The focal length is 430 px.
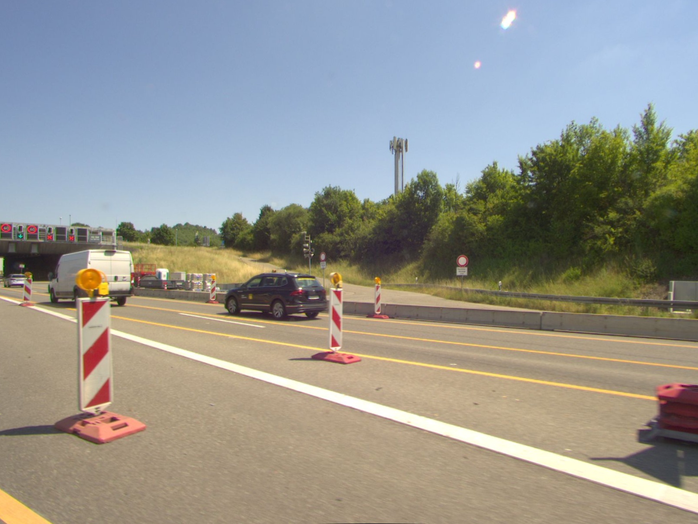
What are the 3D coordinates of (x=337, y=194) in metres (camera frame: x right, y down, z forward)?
(-1.58, -9.70, 64.56)

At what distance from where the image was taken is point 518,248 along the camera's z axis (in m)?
33.9

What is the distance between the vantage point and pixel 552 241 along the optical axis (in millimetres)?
30652

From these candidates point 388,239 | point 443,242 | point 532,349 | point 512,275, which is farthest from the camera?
point 388,239

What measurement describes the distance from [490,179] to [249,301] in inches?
1234

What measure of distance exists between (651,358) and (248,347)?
27.0 feet

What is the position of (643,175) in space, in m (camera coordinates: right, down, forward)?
(19.36, -5.47, 27.31)

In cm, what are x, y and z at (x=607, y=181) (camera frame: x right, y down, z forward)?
(1755, -522, 2833)

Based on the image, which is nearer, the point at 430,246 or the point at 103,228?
the point at 430,246

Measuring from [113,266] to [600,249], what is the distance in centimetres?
2728

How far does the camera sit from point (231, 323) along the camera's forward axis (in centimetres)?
1395

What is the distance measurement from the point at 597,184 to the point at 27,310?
3248 centimetres

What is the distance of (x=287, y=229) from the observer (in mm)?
77053

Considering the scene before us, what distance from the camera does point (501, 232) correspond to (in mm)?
35619

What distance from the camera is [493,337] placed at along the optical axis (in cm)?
1123

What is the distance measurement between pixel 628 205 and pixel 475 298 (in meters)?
11.8

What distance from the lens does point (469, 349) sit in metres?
9.11

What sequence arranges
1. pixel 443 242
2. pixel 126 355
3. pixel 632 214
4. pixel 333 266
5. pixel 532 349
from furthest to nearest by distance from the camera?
pixel 333 266 > pixel 443 242 > pixel 632 214 > pixel 532 349 > pixel 126 355

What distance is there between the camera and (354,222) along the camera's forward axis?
60.6 meters

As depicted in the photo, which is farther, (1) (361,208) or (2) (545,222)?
(1) (361,208)

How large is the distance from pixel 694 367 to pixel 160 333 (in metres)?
11.9

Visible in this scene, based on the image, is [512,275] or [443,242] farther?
[443,242]

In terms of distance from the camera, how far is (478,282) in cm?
3345
